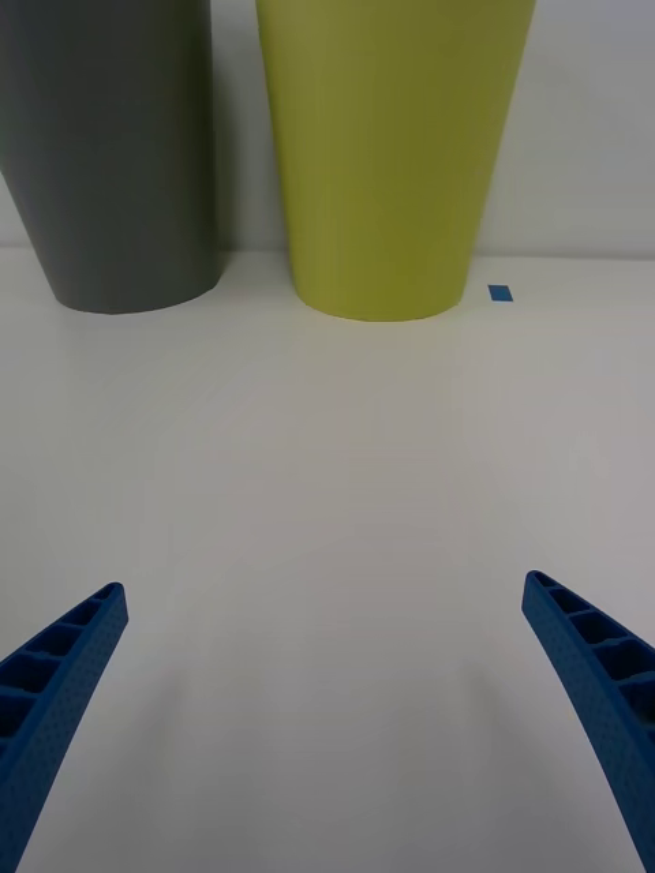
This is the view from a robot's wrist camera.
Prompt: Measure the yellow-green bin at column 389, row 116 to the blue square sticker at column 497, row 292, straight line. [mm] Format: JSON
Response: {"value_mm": 208}

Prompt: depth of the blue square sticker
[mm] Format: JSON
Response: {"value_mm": 496}

